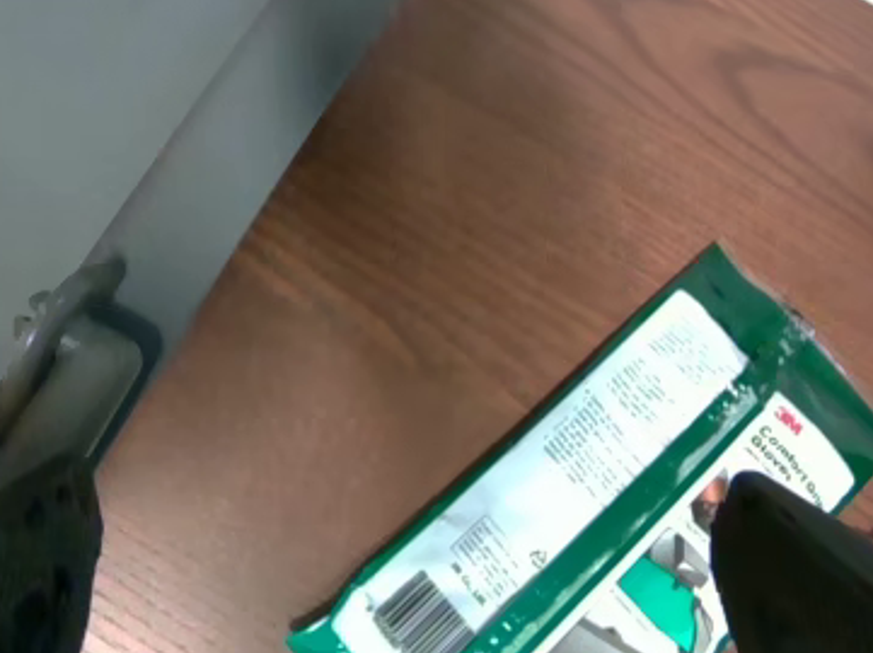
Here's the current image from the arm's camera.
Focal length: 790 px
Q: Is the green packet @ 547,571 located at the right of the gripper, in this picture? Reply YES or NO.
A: YES
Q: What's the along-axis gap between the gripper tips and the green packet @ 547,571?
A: approximately 182 millimeters
